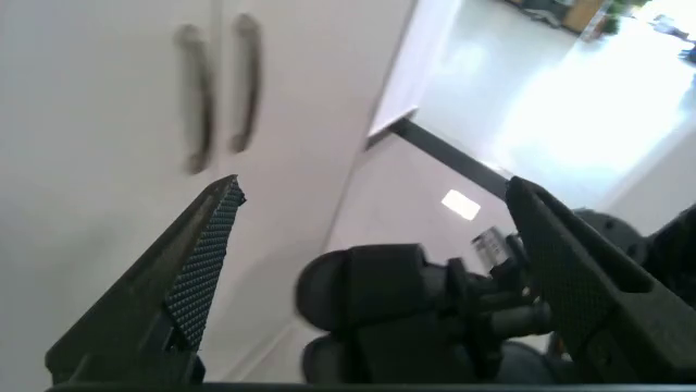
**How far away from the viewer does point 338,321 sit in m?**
0.325 meters.

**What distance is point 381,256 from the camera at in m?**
0.346 meters.

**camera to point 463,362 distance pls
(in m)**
0.278 meters.

